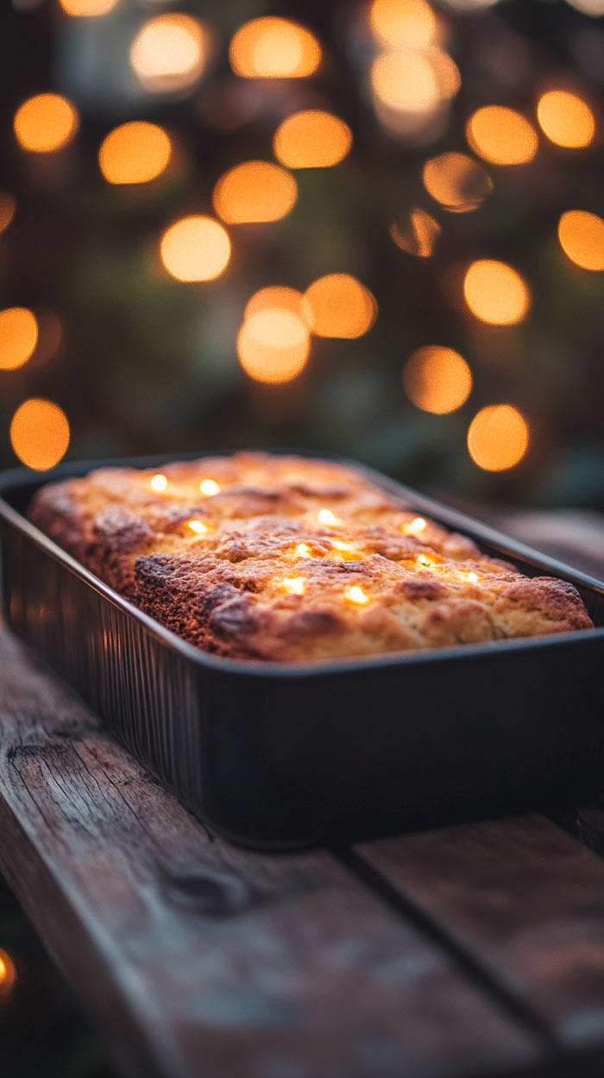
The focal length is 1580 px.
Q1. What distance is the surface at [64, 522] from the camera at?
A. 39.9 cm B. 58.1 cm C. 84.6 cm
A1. B. 58.1 cm

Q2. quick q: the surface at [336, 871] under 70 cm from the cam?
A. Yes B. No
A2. A. Yes

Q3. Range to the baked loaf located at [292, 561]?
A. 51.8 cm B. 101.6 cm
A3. A. 51.8 cm

